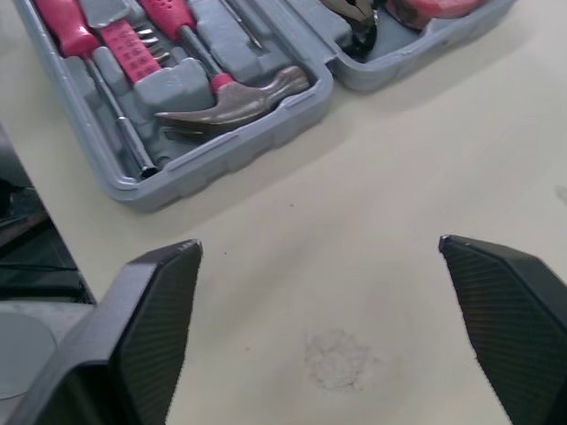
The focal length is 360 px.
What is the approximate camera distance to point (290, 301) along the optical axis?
0.155 m

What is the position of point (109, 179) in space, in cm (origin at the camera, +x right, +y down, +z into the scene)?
(-7.6, -1.4, 15.8)

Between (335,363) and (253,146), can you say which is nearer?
(335,363)

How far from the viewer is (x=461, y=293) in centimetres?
9.2

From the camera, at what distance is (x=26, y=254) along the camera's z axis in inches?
32.87

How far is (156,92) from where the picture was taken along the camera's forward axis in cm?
17.9

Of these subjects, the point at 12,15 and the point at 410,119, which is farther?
the point at 12,15

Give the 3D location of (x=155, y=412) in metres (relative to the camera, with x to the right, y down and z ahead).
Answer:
(-0.024, 0.038, 0.068)

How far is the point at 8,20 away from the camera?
0.227 meters

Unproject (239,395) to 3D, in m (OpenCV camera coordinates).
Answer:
(-0.017, 0.071, 0.140)

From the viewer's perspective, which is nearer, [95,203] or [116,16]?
[95,203]

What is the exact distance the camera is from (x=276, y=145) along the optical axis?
186 millimetres

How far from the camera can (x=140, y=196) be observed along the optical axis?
0.507 ft

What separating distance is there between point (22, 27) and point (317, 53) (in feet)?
0.610

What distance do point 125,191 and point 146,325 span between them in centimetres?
10.4

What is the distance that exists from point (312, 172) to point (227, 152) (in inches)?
1.70

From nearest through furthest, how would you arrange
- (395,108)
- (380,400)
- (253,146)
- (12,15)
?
(380,400) < (253,146) < (395,108) < (12,15)

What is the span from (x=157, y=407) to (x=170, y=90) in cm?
15.0

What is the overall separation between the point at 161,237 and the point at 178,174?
3.1cm

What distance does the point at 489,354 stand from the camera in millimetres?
80

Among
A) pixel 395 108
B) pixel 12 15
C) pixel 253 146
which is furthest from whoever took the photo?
pixel 12 15

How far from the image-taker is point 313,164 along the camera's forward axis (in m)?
0.182

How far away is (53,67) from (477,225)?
0.733 feet
